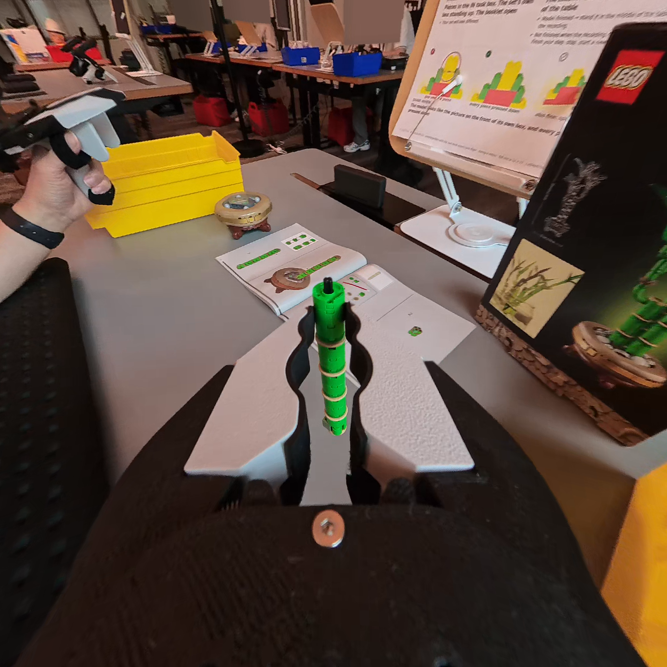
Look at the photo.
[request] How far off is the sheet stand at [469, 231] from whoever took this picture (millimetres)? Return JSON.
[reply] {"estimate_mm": 497}
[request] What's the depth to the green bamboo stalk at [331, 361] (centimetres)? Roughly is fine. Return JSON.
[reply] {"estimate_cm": 16}
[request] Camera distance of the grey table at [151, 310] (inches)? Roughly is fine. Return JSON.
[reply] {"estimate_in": 16}
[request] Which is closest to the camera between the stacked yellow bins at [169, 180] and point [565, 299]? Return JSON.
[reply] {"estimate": "point [565, 299]"}
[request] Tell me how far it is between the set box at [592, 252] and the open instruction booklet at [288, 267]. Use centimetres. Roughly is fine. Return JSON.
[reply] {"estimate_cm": 36}
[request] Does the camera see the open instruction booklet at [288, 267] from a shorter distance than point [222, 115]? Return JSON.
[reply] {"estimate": true}
